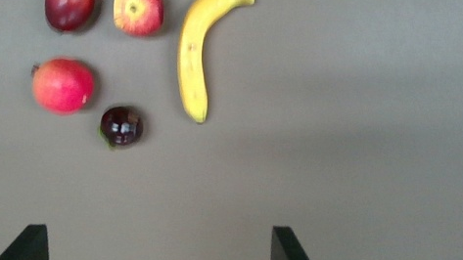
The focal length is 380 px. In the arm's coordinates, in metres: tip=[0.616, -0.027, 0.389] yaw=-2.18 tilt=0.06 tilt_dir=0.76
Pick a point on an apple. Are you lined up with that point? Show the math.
Apple: at (137, 8)
Where the gripper would land: (192, 124)
Error right in the image ≈ -0.065 m
Error up in the image ≈ 0.160 m
Image right, in the arm's axes = (cos(yaw), sin(yaw)) = (cos(-2.18), sin(-2.18)) = (-0.572, -0.820)
Image up, in the arm's axes = (-sin(yaw), cos(yaw)) = (0.820, -0.572)
Move = error right × image right + error up × image up = -0.065 × (-0.572, -0.820) + 0.160 × (0.820, -0.572) = (0.168, -0.038) m
Target = tip + move = (0.616, -0.027) + (0.168, -0.038) = (0.784, -0.065) m
Distance to move = √(0.168² + (-0.038)²) = 0.172 m
Lined up (within 0.02 m)? 0.172 ≥ 0.02, so no
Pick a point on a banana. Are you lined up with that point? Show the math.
Banana: at (217, 1)
Where the gripper would land: (192, 124)
Error right in the image ≈ 0.038 m
Error up in the image ≈ 0.171 m
Image right, in the arm's axes = (cos(yaw), sin(yaw)) = (cos(-2.18), sin(-2.18)) = (-0.572, -0.820)
Image up, in the arm's axes = (-sin(yaw), cos(yaw)) = (0.820, -0.572)
Move = error right × image right + error up × image up = 0.038 × (-0.572, -0.820) + 0.171 × (0.820, -0.572) = (0.118, -0.129) m
Target = tip + move = (0.616, -0.027) + (0.118, -0.129) = (0.734, -0.156) m
Distance to move = √(0.118² + (-0.129)²) = 0.175 m
Lined up (within 0.02 m)? 0.175 ≥ 0.02, so no
